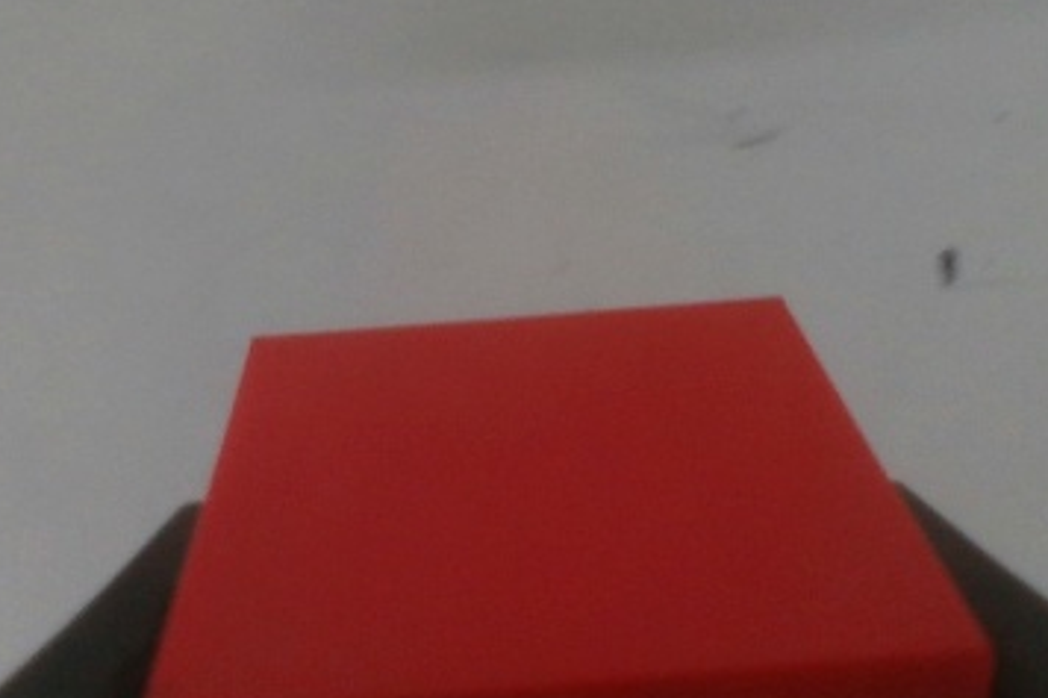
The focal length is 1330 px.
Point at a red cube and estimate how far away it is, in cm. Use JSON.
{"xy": [563, 555], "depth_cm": 9.1}
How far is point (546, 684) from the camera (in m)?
0.079
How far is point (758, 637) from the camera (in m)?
0.083
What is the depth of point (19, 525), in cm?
19.6
